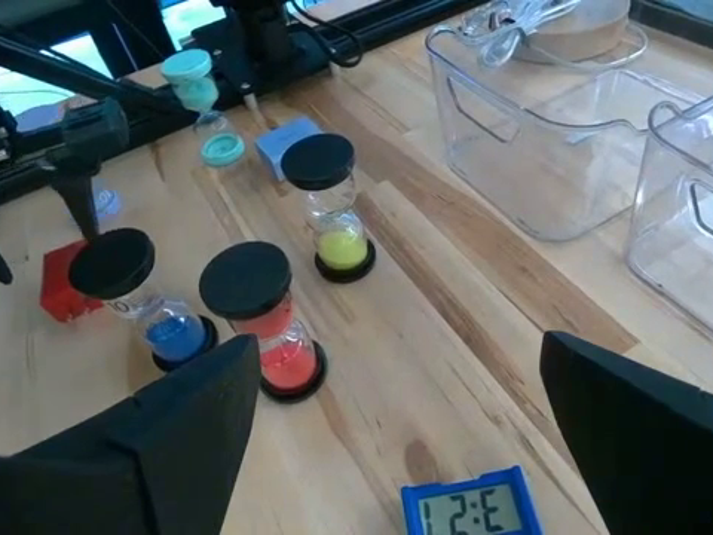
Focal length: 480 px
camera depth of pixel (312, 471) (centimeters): 27
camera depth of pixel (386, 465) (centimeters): 27
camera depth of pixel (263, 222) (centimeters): 41
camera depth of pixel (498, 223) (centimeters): 37
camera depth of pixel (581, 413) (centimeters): 9
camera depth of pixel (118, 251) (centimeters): 27
